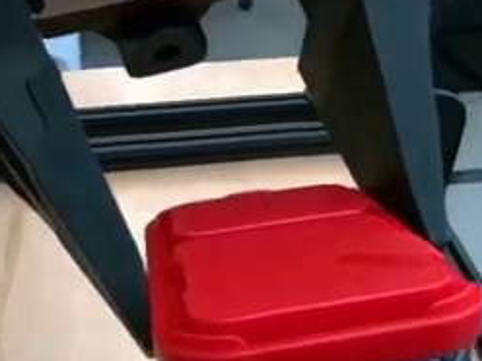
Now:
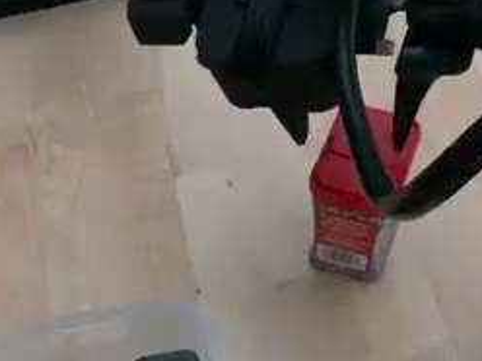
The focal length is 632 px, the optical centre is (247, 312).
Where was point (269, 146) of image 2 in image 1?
[110, 358]
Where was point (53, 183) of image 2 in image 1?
out of view
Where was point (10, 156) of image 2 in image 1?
out of view
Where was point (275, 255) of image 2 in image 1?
out of view
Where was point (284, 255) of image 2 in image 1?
out of view
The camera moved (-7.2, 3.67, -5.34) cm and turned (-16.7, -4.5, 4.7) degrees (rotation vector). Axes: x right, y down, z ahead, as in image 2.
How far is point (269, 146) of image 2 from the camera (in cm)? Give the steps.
Match in image 1: (110, 358)
Lens distortion: small
Corrected for the turn = (110, 358) rotated by (16.7, 4.5, -4.7) degrees = (156, 181)
Disparity in x = 156 - 269 = -113 px
Pixels from centre = 156 - 247 = -91 px
Depth = (focal length · move right - pixels from centre · move ahead) / disparity = (632 · (-7.2) - (-91) · (-5.34)) / (-113) = (-4550.4 - 485.94) / (-113) = -5036.34 / (-113) = 44.6 cm
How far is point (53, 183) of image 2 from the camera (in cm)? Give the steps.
Match in image 1: out of view, so can't triangulate
Depth by eye ≈ 44.5 cm
